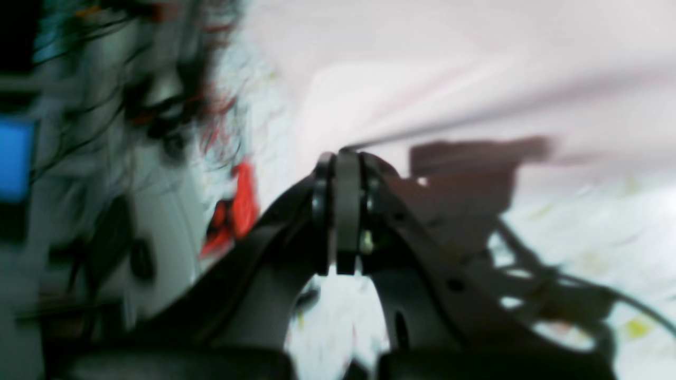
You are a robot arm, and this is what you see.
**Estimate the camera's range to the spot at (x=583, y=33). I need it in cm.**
approximately 11.8 centimeters

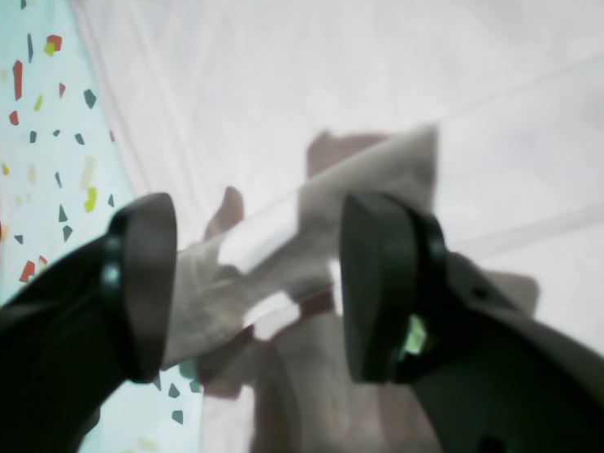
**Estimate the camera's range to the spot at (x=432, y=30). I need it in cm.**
approximately 13.6 centimeters

